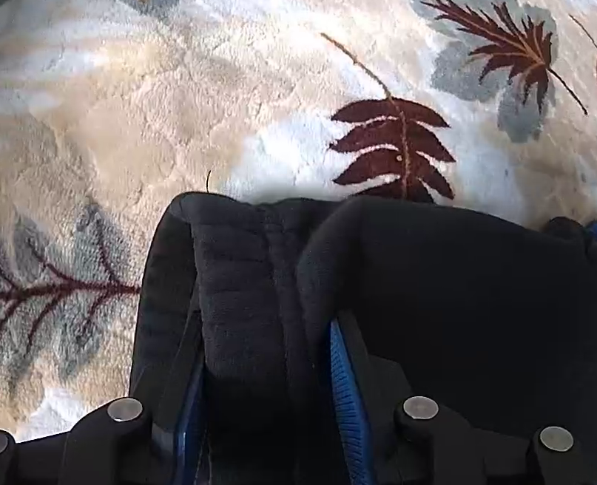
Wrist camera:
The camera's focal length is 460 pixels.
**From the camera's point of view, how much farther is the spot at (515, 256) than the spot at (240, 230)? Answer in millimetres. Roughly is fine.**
About 68 millimeters further away.

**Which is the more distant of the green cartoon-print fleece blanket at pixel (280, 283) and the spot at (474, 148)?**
I don't see any green cartoon-print fleece blanket in this image.

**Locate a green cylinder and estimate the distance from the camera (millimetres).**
I don't see any green cylinder in this image.

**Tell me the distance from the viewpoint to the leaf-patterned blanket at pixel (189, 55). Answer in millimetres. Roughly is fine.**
I'd say 163 millimeters.

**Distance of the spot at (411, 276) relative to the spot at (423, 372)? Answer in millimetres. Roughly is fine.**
33 millimeters or so.

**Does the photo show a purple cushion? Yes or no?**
no

